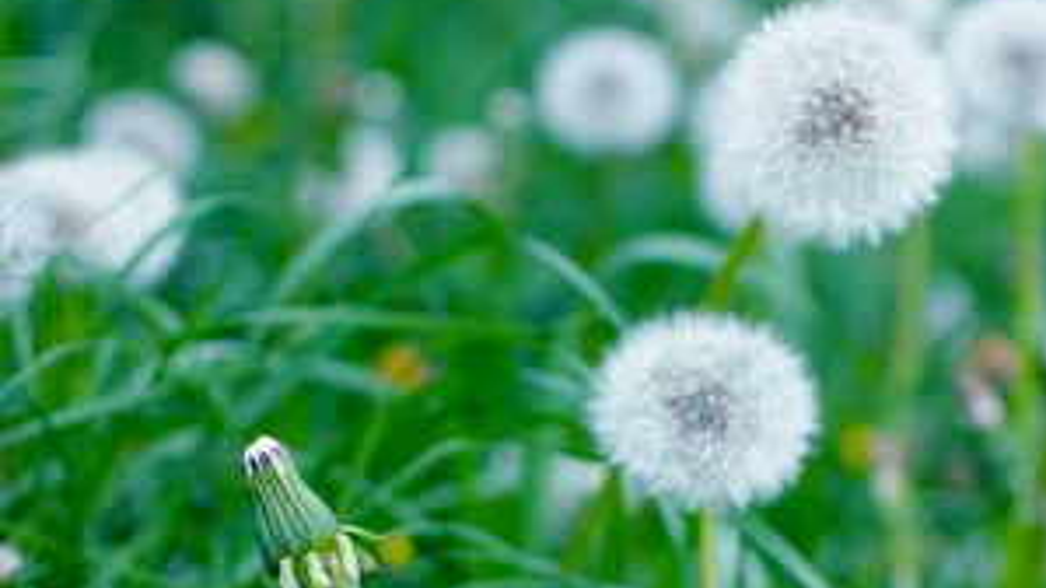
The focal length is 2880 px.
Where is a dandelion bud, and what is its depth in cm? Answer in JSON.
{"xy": [299, 530], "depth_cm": 49.2}
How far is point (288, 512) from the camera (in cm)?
49.1
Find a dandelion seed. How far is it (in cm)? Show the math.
Pixel: (834, 124)
Endpoints: (743, 47), (928, 204)
Span in the image = sqrt((928 - 743)^2 + (204 - 47)^2) = 243 px
Physical span: about 4.5 cm
Distance = focal length * physical span / span in the image = 2880 * 4.5 / 243 = 53.3 cm
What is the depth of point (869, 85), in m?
0.54
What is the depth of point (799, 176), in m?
0.53
